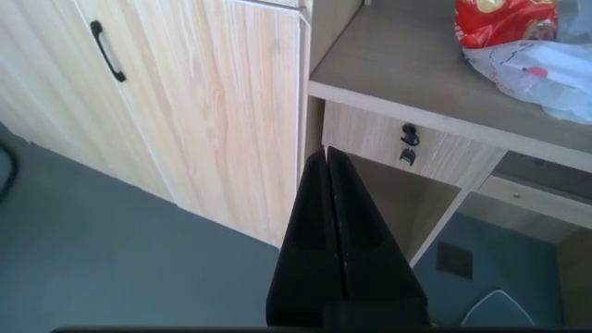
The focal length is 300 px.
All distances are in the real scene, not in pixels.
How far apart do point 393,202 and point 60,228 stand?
1.298 meters

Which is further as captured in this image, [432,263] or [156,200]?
[156,200]

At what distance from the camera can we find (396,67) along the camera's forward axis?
516 millimetres

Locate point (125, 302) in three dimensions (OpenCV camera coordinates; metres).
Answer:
(-0.580, 0.443, 1.029)

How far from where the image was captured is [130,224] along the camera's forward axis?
123.3 cm

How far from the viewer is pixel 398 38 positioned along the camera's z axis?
0.575 meters

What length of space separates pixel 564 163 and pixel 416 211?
0.483 meters

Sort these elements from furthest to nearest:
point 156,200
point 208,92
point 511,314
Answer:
point 156,200
point 511,314
point 208,92

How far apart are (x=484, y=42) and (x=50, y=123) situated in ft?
4.858

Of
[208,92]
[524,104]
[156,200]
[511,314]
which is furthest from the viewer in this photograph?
[156,200]

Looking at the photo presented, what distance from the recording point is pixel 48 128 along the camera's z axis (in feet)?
4.114

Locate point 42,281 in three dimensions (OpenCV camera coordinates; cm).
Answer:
(-89.0, 38.0, 105.8)

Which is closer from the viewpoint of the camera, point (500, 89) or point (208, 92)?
point (500, 89)

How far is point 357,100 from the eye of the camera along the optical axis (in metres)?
0.482

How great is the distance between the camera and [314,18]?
1.412 feet

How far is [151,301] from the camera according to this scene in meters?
1.038

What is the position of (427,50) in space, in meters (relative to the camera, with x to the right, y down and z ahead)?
(0.244, -0.226, 0.550)

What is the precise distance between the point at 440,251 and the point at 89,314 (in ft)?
4.074

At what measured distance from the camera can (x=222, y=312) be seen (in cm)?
102.3

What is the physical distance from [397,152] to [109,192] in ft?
4.217

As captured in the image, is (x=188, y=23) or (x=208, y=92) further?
(x=208, y=92)

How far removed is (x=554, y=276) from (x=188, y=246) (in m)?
1.337

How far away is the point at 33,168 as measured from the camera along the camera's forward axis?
1.426 meters
